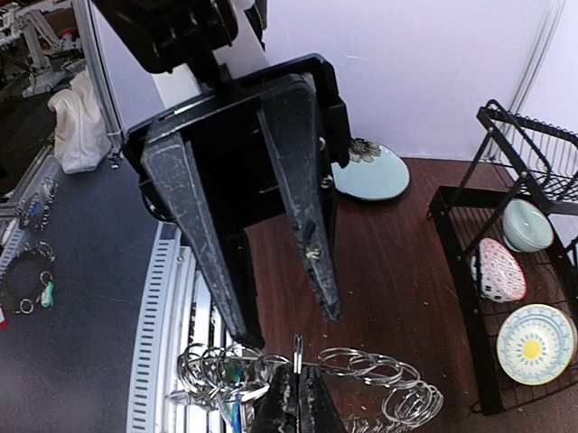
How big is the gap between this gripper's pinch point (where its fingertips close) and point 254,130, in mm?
93

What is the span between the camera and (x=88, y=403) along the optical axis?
302 mm

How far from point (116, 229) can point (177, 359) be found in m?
0.273

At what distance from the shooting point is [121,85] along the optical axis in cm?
55.6

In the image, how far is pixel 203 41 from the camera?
8.8cm

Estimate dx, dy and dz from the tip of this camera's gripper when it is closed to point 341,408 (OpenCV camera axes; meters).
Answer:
(0.062, 0.199, 0.249)

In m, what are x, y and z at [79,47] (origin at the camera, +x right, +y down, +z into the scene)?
(-0.757, -0.589, 0.789)

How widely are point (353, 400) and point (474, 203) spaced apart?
45.0 cm

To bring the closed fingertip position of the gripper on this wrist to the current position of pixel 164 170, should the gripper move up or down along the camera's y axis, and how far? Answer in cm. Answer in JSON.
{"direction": "up", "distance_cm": 7.0}

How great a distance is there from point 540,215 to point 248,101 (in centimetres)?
63.9

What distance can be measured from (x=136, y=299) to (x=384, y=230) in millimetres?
435

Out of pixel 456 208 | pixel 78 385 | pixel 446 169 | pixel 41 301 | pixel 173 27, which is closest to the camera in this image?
pixel 173 27

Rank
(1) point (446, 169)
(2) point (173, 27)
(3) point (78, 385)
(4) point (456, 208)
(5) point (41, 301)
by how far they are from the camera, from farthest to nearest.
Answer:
(1) point (446, 169) > (4) point (456, 208) > (5) point (41, 301) > (3) point (78, 385) > (2) point (173, 27)

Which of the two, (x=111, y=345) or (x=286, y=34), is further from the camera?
(x=286, y=34)

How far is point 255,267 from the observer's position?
0.477 meters

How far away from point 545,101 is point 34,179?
1.284 meters

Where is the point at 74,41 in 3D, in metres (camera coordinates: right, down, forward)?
(-0.787, -0.622, 0.785)

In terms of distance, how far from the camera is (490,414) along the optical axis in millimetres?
288

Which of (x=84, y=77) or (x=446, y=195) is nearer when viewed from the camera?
(x=446, y=195)

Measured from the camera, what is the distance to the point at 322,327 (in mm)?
415

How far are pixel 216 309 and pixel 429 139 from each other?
65.3 centimetres

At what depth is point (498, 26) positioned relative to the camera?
0.499 metres

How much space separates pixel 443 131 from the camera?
715mm

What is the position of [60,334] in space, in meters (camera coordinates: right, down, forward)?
(-0.363, 0.189, 0.359)

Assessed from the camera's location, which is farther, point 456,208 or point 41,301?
point 456,208

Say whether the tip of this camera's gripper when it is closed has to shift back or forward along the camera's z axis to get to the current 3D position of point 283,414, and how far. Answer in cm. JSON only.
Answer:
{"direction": "back", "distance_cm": 2.8}

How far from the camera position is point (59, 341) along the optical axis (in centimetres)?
35.1
